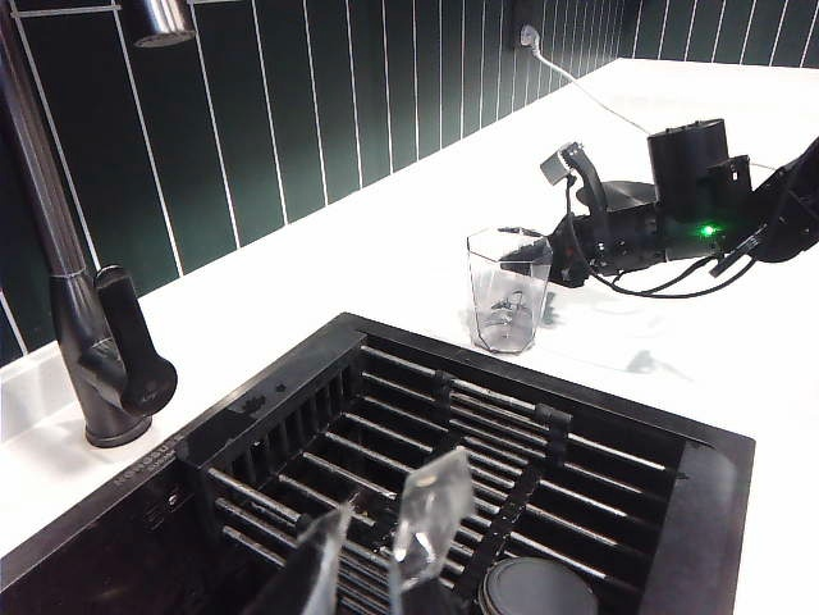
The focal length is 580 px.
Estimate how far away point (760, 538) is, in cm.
38.8
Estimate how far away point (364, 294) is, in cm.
66.7
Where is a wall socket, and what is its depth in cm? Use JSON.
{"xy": [529, 36], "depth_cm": 112.1}
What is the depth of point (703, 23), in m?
1.652
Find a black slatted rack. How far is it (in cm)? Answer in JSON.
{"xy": [447, 436], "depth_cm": 54.9}
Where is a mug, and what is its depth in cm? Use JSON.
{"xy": [507, 290], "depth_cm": 52.8}
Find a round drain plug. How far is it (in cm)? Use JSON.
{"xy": [536, 588], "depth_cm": 39.8}
